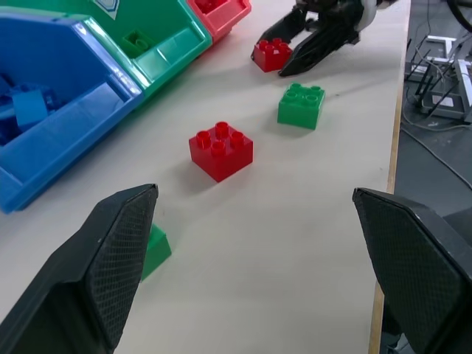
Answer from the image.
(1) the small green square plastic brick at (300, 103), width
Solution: Around 1.2 in.
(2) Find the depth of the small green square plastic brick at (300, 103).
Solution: Around 9.0 in.
